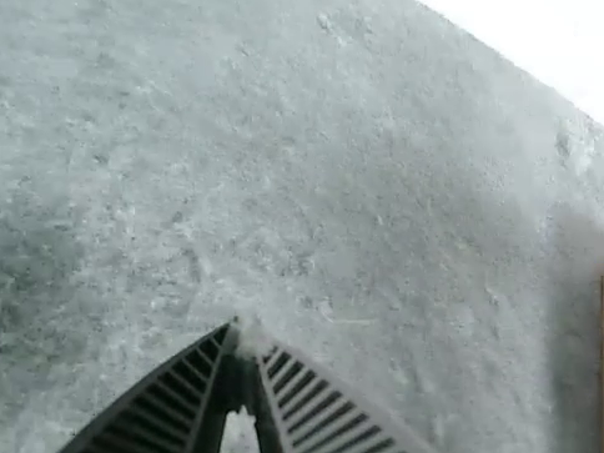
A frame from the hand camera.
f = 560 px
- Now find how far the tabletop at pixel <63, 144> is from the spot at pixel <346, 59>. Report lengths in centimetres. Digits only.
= 16.4
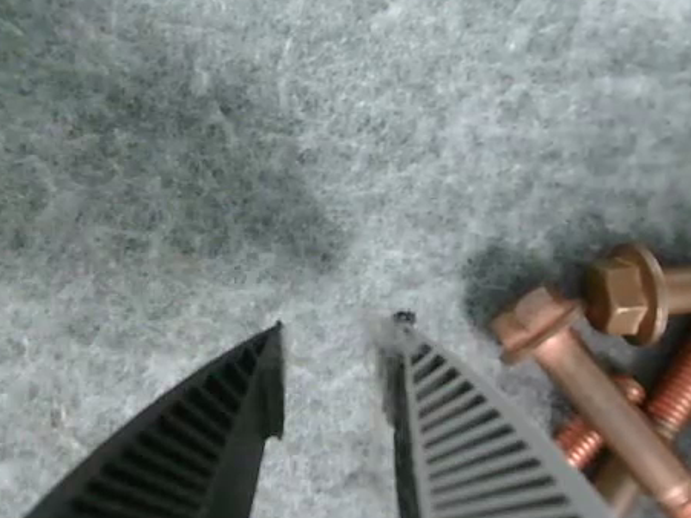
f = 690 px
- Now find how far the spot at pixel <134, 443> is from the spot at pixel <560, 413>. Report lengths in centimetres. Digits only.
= 9.3
